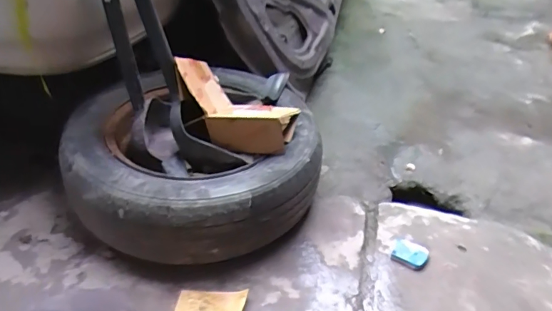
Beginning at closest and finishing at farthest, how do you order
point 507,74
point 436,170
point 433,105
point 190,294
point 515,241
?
1. point 190,294
2. point 515,241
3. point 436,170
4. point 433,105
5. point 507,74

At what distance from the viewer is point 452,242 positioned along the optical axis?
101.7 centimetres

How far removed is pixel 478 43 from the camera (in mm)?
1827

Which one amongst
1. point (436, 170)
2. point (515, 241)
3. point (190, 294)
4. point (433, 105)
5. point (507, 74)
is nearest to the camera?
point (190, 294)

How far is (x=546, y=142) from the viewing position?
4.544 ft

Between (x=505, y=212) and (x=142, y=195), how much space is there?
93.3cm

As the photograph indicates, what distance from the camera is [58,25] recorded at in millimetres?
949

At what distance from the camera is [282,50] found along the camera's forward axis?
132.4 cm

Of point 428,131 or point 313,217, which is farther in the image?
point 428,131

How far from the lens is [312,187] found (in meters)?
0.996

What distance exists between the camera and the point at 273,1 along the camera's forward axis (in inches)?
53.90

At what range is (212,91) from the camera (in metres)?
1.047

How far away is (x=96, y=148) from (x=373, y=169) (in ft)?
2.391

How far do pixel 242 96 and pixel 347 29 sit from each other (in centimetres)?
85.4

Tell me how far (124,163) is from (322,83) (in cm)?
81.2

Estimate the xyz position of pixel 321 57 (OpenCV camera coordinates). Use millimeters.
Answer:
(150, -325, 1502)

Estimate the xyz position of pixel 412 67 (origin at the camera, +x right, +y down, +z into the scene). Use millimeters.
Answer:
(522, -336, 1729)

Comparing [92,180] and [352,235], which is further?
[352,235]

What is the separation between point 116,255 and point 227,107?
1.335 feet

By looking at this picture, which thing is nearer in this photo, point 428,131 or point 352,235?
point 352,235

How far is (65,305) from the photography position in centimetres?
38.1

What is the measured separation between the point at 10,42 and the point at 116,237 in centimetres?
44.8

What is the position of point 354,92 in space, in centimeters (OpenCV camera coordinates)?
(27.1, -21.7, 155.6)
